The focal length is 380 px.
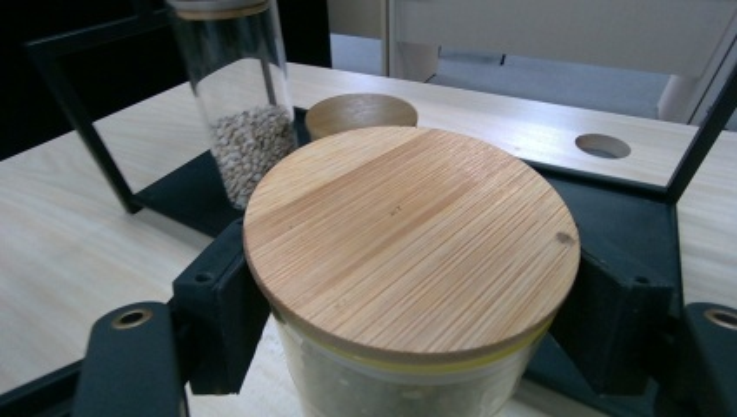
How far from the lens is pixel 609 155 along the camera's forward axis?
42.0 cm

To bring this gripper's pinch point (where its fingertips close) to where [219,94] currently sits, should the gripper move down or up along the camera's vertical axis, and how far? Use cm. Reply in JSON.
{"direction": "up", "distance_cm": 8.9}

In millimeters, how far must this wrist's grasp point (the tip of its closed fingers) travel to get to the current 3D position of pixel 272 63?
210

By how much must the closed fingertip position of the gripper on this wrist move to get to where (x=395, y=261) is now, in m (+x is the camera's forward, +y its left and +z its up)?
(-0.040, 0.004, -0.003)

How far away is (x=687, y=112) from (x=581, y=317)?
1940mm

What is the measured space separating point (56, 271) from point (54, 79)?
0.152 meters

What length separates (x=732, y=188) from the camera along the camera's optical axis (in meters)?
0.358

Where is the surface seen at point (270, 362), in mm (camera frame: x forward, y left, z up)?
(237, 61, -97)

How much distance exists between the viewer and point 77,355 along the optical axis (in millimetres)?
246

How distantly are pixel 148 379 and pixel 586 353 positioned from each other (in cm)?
8.1

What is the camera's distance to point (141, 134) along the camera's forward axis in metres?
0.495

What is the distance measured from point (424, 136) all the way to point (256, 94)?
7.59 inches

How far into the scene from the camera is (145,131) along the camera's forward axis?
501 millimetres

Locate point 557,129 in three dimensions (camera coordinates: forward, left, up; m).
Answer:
(0.473, -0.237, 0.100)

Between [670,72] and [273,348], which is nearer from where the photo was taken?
[273,348]

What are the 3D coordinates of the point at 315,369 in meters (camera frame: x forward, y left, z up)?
(0.072, 0.010, -0.031)

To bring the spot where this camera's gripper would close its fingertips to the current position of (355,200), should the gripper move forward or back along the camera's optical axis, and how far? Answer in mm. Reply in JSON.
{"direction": "back", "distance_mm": 27}

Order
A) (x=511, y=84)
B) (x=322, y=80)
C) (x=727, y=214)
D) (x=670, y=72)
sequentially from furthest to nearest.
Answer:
(x=511, y=84)
(x=670, y=72)
(x=322, y=80)
(x=727, y=214)

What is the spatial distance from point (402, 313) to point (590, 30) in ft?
6.187

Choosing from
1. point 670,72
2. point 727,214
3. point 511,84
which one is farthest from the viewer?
point 511,84

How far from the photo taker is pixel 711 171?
1.253 ft

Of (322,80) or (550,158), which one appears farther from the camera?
(322,80)

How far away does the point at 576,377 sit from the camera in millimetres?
219

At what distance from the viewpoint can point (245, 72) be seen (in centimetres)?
26.4

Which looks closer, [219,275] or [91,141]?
[219,275]

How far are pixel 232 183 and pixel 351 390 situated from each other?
0.932ft

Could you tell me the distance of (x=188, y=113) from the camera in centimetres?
54.3
